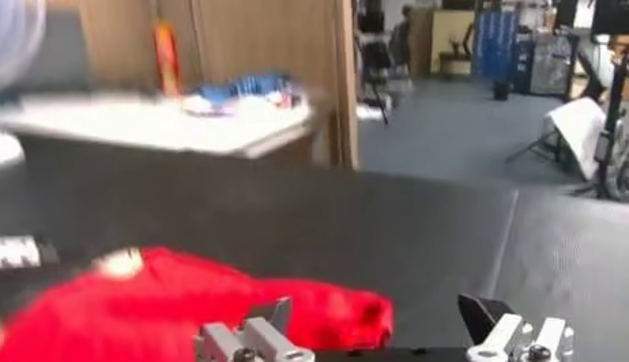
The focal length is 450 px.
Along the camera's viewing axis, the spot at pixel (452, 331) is 13in out.
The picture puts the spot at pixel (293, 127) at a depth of 44in.
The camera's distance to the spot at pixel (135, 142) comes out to 36in.
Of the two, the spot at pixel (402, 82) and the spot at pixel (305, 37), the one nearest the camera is the spot at pixel (305, 37).
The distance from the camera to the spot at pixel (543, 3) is 241in.
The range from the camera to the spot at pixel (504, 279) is 15in.
